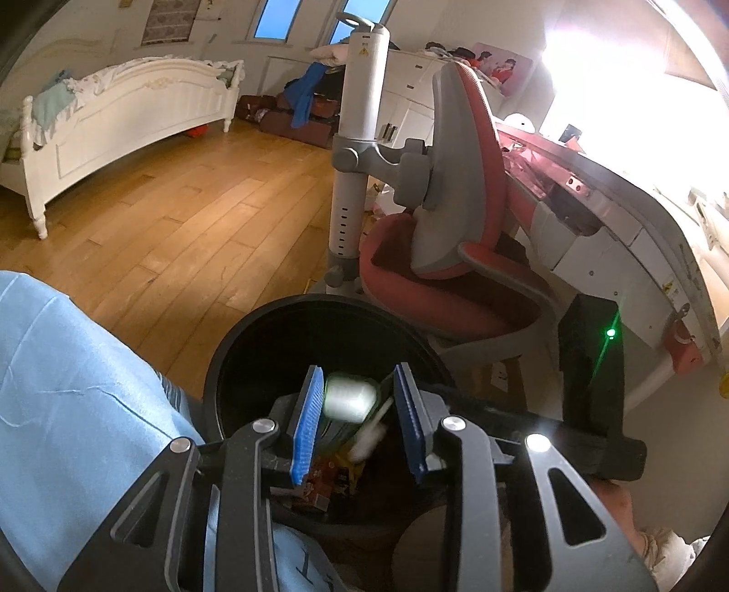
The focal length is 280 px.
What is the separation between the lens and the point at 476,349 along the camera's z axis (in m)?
0.486

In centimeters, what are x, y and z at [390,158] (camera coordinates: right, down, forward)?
(6.6, -29.3, 50.3)

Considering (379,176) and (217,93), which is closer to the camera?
(379,176)

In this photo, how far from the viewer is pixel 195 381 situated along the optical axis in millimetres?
633

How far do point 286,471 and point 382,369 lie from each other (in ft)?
1.202

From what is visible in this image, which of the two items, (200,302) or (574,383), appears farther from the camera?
(200,302)

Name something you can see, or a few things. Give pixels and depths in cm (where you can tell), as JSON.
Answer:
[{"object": "green tin", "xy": [349, 403]}, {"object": "black bin", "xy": [228, 364], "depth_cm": 25.8}]

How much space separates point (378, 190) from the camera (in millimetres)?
1518

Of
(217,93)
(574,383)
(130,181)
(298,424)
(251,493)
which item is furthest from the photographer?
(217,93)

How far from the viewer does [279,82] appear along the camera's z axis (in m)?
2.268

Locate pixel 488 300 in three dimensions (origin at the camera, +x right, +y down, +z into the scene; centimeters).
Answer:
(24.7, -0.9, 49.1)

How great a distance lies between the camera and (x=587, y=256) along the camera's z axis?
217mm

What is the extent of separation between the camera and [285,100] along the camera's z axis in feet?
6.531

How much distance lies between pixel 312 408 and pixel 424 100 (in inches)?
85.96

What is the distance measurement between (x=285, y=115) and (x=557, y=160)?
8.345ft

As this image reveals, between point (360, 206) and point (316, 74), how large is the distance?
2.063 m

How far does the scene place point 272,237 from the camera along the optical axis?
113.2cm

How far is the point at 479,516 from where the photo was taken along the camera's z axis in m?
0.041
